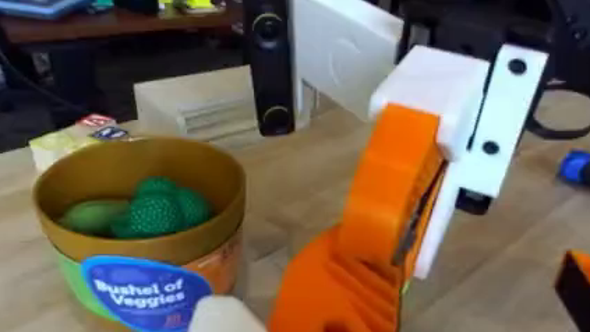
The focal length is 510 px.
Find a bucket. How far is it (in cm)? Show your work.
Location: (141, 279)
Edge pixels: (48, 237), (240, 237)
Size in pixels = 240 − 48 = 192 px
True size ≈ 11.9 cm
Depth = focal length × true size / size in pixels = 510 × 11.9 / 192 = 31.6 cm
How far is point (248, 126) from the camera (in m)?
0.625
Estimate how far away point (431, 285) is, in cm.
44.0
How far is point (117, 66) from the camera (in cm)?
276.5
